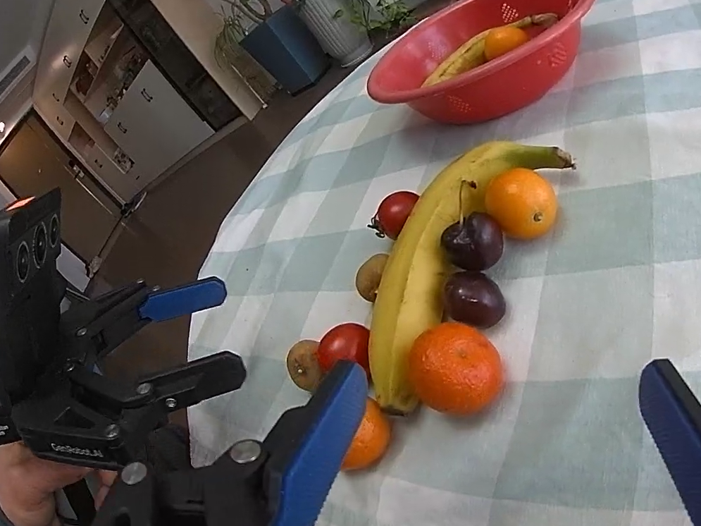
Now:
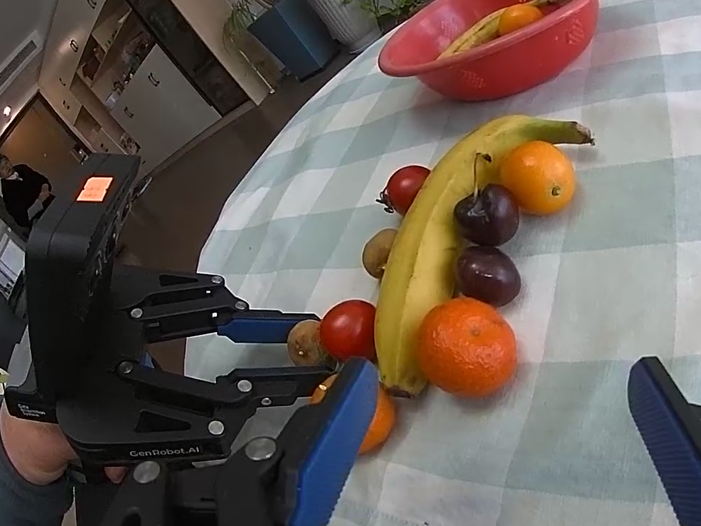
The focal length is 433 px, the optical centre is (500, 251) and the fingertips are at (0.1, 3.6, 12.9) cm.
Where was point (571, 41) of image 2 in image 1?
[554, 64]
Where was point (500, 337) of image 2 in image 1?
[486, 358]
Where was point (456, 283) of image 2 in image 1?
[445, 307]
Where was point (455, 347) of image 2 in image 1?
[443, 369]
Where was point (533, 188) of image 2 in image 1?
[516, 214]
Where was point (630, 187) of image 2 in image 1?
[610, 210]
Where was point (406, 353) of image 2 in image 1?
[399, 374]
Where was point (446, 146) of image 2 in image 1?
[434, 170]
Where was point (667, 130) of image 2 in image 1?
[647, 152]
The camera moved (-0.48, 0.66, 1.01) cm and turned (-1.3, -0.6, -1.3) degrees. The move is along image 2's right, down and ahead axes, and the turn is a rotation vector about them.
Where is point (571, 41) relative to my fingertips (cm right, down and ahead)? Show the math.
Same point in image 1: (554, 64)
Lens distortion: too large to triangulate
Estimated depth ~ 26.2 cm
Right of the camera ~ 4.8 cm
Down from the camera ~ -14.0 cm
From the fingertips = (right, down, depth) - fingertips = (4.8, -14.0, 26.2) - (0.1, 3.6, 12.9) = (4.7, -17.6, 13.3) cm
If I closed now, would that point be between the fingertips? no
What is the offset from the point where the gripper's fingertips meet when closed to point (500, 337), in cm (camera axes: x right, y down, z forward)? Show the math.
Same point in image 1: (486, 358)
Lens distortion: small
With the camera's turn undone = (486, 358) rotated by (1.3, 0.6, 1.3) degrees = (488, 347)
Shift in x = 488 - 500 = -12 px
Pixels from centre = 488 - 500 = -12 px
Depth = (focal length * move right - pixels from centre * move ahead) / shift = (433 * (-0.48) - (-12) * 1.01) / (-12) = (-207.84 - (-12.12)) / (-12) = -195.72 / (-12) = 16.3 cm
Right of the camera = (x - centre x) * depth / focal length = (500 - 500) * 16.3 / 433 = 0.0 cm
Down from the camera = (y - centre y) * depth / focal length = (337 - 251) * 16.3 / 433 = 3.2 cm
From the fingertips = (right, down, depth) - fingertips = (0.0, 3.2, 16.3) - (0.1, 3.6, 12.9) = (-0.1, -0.4, 3.4) cm
If I closed now, would that point be between the fingertips? no
